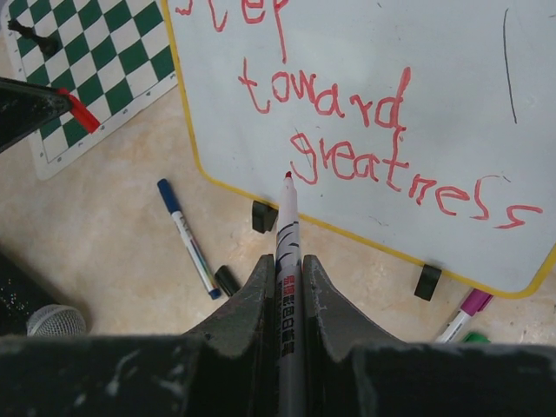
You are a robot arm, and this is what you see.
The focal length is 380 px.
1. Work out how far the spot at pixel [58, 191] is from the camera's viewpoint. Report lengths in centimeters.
About 48.2 cm from the camera.
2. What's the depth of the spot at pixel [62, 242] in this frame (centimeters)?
The depth is 46.3 cm.
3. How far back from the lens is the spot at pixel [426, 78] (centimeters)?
I'd estimate 20.2 cm.
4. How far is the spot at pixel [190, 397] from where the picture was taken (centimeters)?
3.2 cm.
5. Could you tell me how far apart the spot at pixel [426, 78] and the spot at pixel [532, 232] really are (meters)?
0.113 m
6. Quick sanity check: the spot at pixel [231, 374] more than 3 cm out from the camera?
yes
